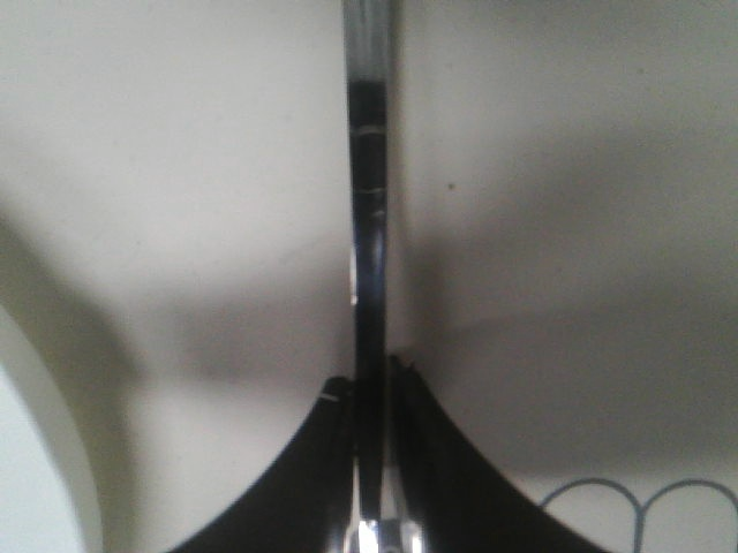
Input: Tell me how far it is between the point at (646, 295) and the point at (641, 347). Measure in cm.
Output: 1.1 cm.
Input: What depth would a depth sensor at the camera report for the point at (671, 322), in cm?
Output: 11.8 cm.
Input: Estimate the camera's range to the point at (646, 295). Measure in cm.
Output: 11.7 cm.
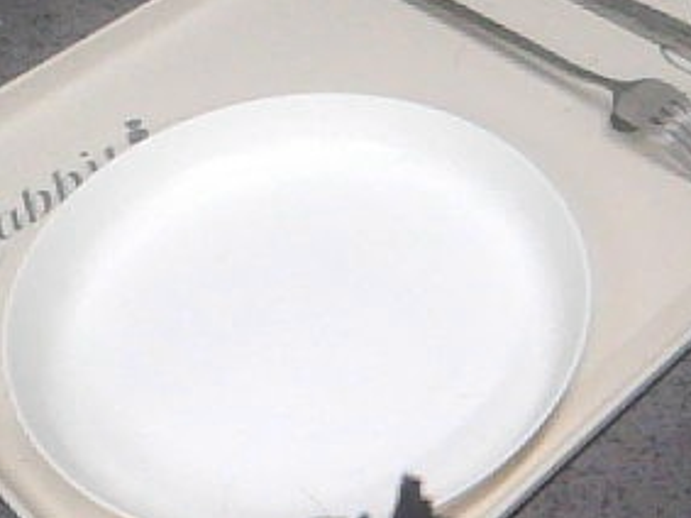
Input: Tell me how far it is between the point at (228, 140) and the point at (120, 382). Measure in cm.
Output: 10.4 cm.
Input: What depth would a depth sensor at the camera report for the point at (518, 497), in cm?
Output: 33.7 cm.
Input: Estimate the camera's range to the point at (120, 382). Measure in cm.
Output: 37.9 cm.
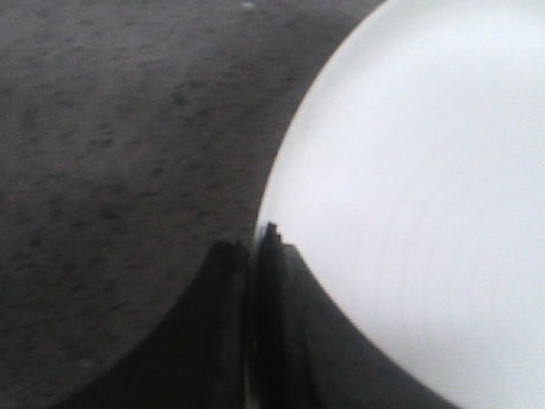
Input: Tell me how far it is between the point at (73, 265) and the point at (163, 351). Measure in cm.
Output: 12.4 cm.
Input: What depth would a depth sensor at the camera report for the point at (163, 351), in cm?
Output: 8.0 cm.
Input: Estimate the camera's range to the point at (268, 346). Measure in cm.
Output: 9.9 cm.
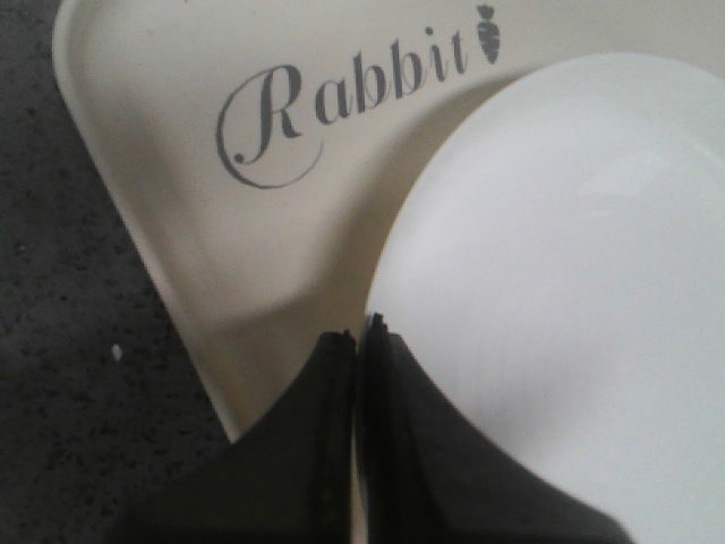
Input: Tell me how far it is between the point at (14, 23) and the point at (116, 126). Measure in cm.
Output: 3.7 cm.
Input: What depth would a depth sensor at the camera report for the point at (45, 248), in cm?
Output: 13.3 cm.
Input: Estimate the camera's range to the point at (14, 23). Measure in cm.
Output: 14.0 cm.
